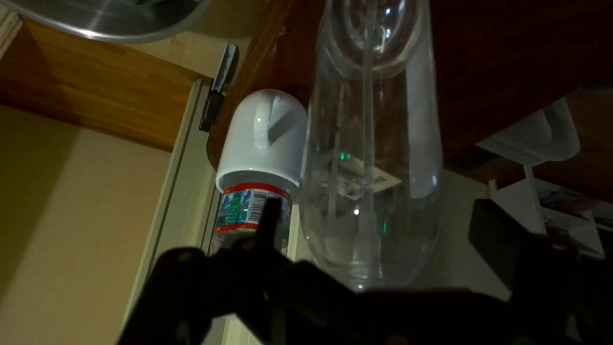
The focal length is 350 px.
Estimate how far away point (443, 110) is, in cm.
35.2
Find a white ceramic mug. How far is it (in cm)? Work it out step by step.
Position in the image: (266, 131)
Endpoints: (258, 175), (270, 89)
Apparent span = √((270 - 258)² + (175 - 89)²) = 87 px
Actual span ≈ 7.2 cm
Depth = focal length · actual span / apparent span = 350 · 7.2 / 87 = 29.0 cm
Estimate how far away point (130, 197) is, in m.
2.407
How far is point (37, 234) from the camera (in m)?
2.113
